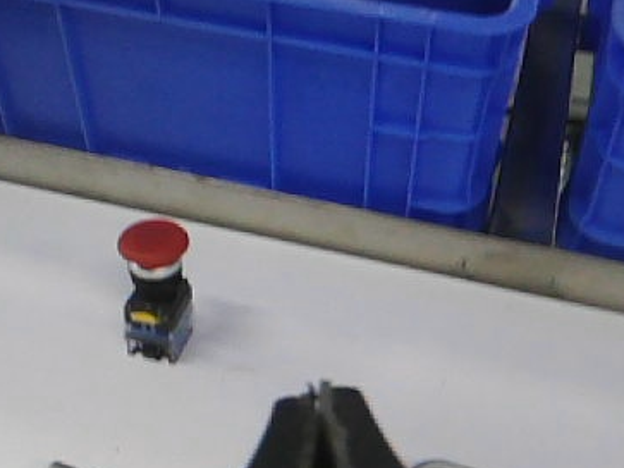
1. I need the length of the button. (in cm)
8.4 cm.
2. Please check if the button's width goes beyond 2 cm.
Yes.
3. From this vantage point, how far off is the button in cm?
46.4 cm.
